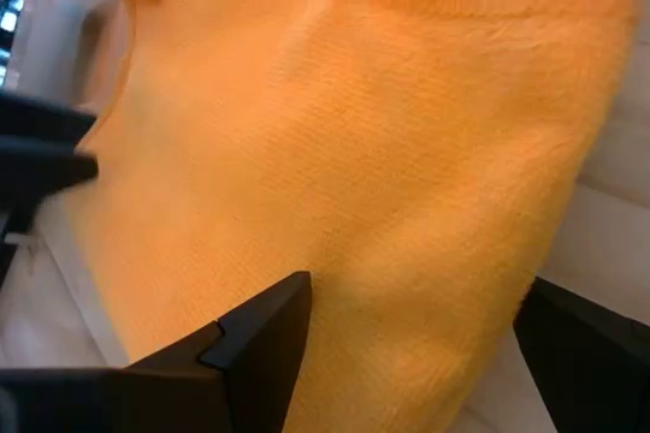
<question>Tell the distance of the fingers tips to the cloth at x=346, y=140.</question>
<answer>Roughly 5.4 cm</answer>
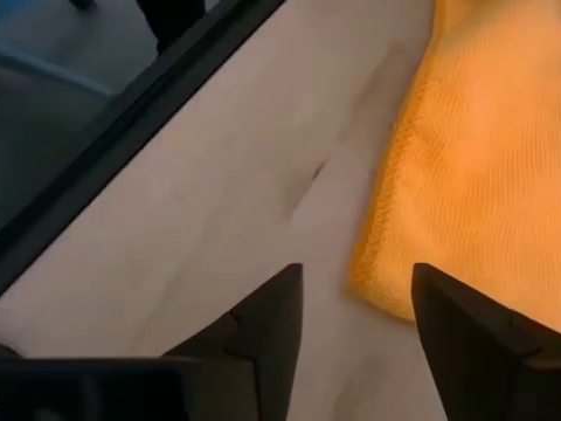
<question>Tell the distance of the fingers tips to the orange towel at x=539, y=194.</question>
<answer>Roughly 9.4 cm</answer>
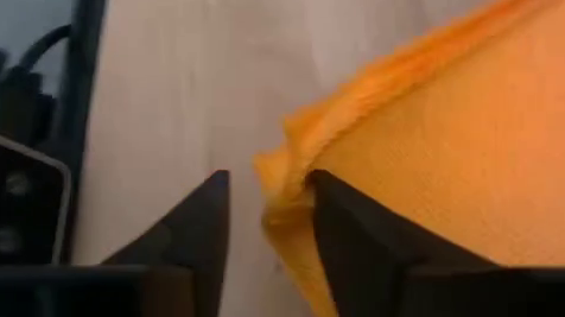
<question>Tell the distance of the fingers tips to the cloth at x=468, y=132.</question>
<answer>Roughly 6.6 cm</answer>
